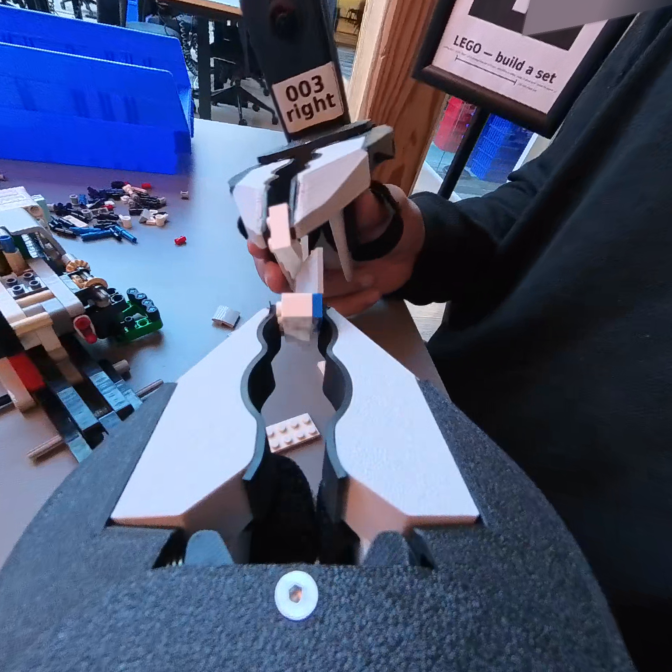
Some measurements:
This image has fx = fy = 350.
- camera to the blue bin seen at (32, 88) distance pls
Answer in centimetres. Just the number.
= 31.5
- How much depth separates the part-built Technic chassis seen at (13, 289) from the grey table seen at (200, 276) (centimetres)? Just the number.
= 12.2
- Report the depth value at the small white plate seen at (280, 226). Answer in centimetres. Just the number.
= 11.9
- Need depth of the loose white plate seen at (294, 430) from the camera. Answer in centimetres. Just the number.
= 20.3
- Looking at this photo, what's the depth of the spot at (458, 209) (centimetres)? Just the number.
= 29.8
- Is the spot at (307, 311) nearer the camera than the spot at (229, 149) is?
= yes
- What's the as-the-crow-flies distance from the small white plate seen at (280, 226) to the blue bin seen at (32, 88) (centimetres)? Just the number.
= 38.4
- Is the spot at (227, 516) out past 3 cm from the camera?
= yes
